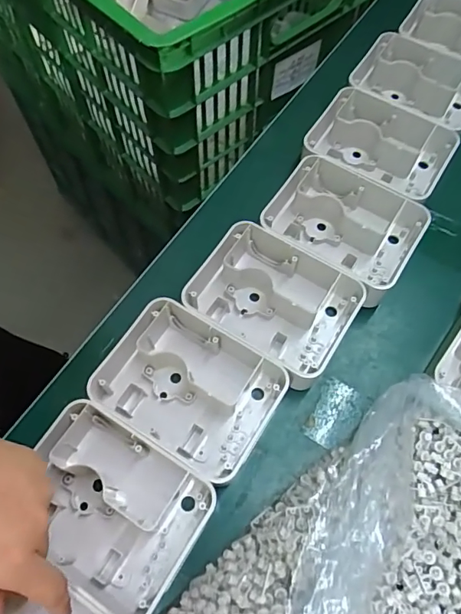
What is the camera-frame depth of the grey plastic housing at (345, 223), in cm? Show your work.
Edges: (289, 175), (406, 266)
True span across the line of sight: about 13.4 cm
Span in the image = sqrt((406 - 289)^2 + (266 - 175)^2) = 148 px
Focal length: about 480 px
Distance = focal length * true span / span in the image = 480 * 13.4 / 148 = 43.5 cm
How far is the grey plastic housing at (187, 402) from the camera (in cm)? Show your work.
Edges: (120, 338), (260, 434)
True span across the line of sight: about 13.2 cm
Span in the image = sqrt((260 - 120)^2 + (434 - 338)^2) = 170 px
Distance = focal length * true span / span in the image = 480 * 13.2 / 170 = 37.3 cm
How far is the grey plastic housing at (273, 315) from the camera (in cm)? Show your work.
Edges: (212, 251), (337, 347)
True span across the line of sight: about 13.4 cm
Span in the image = sqrt((337 - 212)^2 + (347 - 251)^2) = 158 px
Distance = focal length * true span / span in the image = 480 * 13.4 / 158 = 40.7 cm
